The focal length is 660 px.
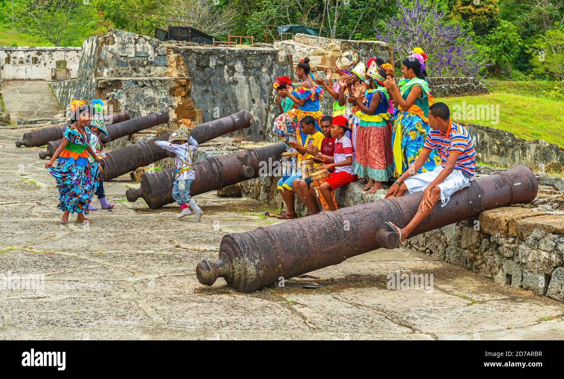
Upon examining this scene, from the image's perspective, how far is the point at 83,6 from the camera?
42.3 meters

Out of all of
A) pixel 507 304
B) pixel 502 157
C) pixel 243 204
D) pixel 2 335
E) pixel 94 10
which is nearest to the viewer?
pixel 2 335

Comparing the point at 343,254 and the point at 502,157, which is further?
the point at 502,157

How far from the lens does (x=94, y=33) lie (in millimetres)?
43625

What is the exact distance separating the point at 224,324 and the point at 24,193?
596 centimetres

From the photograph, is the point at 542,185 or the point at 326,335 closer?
the point at 326,335

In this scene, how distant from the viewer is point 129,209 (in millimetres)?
8305

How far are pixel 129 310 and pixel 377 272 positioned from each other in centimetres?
214

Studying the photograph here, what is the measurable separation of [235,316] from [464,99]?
19.4 metres

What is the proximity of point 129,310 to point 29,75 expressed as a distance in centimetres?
3332

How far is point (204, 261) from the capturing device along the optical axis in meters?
4.46

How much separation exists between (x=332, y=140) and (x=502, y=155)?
10.1m

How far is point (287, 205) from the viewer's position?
7.80 m

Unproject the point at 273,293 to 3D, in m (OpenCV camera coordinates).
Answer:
(-0.06, 0.72, 4.59)

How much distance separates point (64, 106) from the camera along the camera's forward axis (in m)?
21.6

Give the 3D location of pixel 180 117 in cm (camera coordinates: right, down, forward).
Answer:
(-240, -171, 1576)

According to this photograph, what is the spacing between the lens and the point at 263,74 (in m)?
17.5

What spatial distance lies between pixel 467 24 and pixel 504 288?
29.9 metres

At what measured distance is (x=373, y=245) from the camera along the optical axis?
4.87 m

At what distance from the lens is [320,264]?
4707 millimetres

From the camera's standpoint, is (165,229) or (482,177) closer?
(482,177)

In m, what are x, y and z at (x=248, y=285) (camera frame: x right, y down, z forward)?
(-0.23, 0.65, 4.45)

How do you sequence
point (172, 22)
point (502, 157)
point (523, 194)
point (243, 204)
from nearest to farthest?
point (523, 194), point (243, 204), point (502, 157), point (172, 22)
